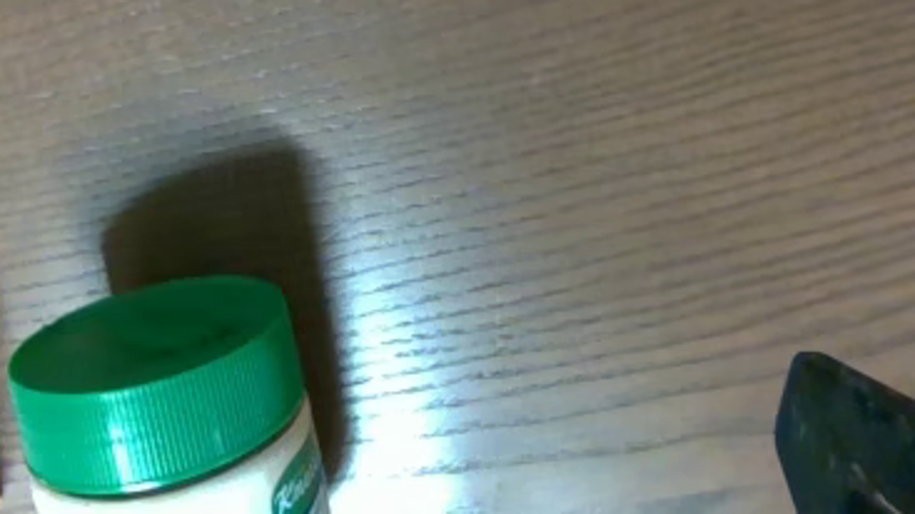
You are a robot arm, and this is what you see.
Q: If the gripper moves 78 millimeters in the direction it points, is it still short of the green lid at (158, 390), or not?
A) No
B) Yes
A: A
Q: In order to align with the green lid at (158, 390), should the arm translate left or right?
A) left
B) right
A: A
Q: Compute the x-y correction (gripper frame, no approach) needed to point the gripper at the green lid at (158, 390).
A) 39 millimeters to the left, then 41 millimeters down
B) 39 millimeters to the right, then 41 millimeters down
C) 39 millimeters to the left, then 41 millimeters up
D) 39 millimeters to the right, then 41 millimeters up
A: A
